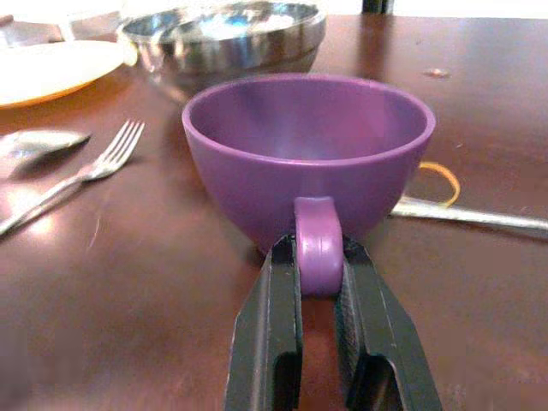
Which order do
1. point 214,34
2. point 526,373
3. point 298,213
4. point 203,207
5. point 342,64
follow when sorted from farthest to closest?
point 342,64
point 214,34
point 203,207
point 526,373
point 298,213

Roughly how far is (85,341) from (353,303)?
0.133 m

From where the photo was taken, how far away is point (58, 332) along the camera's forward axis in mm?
155

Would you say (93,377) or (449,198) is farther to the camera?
(449,198)

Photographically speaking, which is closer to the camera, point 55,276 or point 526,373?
point 526,373

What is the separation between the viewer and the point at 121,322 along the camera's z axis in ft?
0.517

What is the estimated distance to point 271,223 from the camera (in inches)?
4.63

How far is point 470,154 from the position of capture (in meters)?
0.248

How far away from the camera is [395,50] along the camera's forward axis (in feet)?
1.545

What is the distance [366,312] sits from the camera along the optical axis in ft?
0.237

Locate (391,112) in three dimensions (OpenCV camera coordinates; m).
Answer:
(0.053, -0.040, 0.158)

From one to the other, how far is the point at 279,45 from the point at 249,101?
10.2 centimetres

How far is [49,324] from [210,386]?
8.5cm

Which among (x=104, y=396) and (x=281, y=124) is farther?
(x=281, y=124)

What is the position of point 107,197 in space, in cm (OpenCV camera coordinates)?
(-11.4, -0.2, 23.2)

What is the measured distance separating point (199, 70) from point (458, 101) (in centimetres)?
24.1

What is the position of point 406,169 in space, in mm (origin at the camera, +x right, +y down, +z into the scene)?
(43, -10, 114)

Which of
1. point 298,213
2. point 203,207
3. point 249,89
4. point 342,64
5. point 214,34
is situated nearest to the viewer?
point 298,213

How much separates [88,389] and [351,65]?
42.2 centimetres

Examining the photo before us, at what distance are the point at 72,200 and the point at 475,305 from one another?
0.800ft

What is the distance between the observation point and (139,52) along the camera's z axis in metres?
0.252

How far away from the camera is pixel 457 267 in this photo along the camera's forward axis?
16.9cm

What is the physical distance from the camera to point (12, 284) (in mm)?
178
